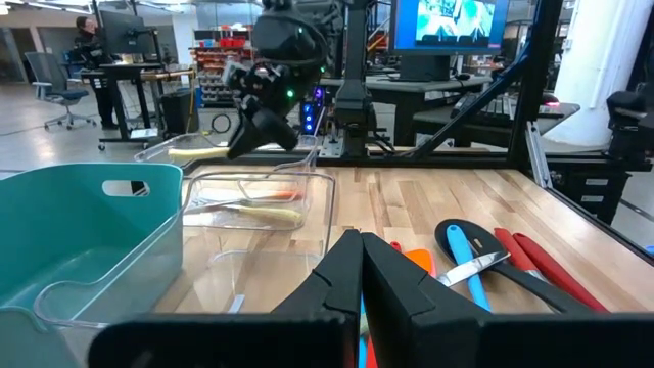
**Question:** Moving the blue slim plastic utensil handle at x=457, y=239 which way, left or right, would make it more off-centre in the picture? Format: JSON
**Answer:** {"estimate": "right"}

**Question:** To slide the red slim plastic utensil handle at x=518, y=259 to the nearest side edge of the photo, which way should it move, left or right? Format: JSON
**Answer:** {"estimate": "right"}

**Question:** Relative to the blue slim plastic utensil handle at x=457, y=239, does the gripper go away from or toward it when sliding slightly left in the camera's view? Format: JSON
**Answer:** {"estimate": "away from"}

